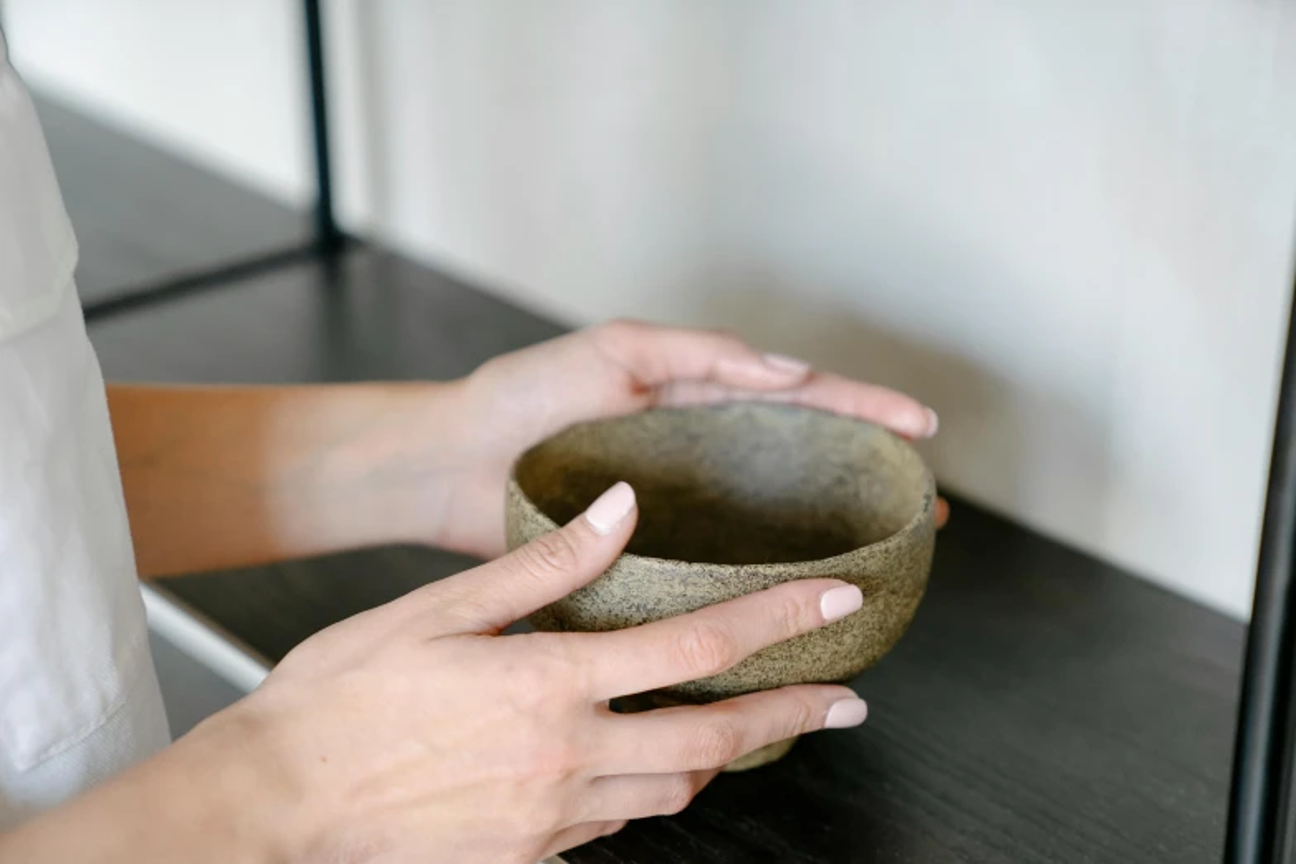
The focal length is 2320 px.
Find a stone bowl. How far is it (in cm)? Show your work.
Location: (742, 532)
Edge pixels: (510, 502), (931, 555)
Size in pixels = √((931 - 510)² + (555 - 502)²) = 424 px
True size ≈ 12.5 cm
Depth = focal length × true size / size in pixels = 2320 × 12.5 / 424 = 68.4 cm
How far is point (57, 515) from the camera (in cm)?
58.6
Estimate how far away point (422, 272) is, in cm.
100.0
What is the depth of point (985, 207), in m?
0.775
